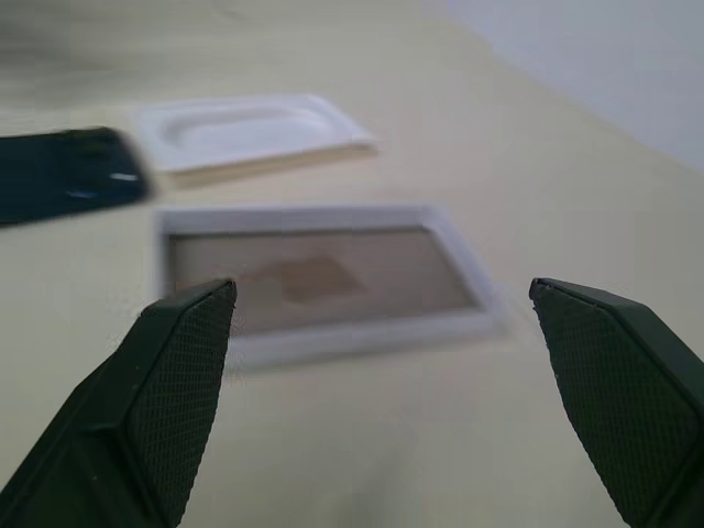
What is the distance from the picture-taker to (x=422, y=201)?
31.0cm

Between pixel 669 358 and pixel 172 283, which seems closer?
pixel 669 358

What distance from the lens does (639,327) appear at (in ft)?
0.232

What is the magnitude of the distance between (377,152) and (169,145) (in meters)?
0.157

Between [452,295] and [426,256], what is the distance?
32 millimetres

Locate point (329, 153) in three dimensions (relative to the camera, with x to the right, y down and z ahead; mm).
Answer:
(-13, -85, 337)

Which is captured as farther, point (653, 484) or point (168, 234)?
point (168, 234)

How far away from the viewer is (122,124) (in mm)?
314

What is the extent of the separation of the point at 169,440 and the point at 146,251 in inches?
7.14

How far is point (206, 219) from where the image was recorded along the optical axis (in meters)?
0.256

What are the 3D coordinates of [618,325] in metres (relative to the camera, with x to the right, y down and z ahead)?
(0.046, 0.010, 0.072)

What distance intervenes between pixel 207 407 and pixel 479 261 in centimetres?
22.0

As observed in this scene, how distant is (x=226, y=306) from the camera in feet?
0.287

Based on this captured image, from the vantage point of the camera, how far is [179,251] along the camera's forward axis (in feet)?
0.763

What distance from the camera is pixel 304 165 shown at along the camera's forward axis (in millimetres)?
317

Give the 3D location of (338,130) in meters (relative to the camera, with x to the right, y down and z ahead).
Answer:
(-0.007, -0.113, 0.367)

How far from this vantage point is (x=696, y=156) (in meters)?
0.462

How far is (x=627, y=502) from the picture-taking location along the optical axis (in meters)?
0.069

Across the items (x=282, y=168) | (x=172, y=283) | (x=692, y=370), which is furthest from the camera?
(x=282, y=168)

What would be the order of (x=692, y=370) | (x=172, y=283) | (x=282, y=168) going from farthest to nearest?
(x=282, y=168) > (x=172, y=283) > (x=692, y=370)

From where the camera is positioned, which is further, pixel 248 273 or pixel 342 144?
pixel 342 144

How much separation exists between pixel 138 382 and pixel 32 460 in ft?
0.049
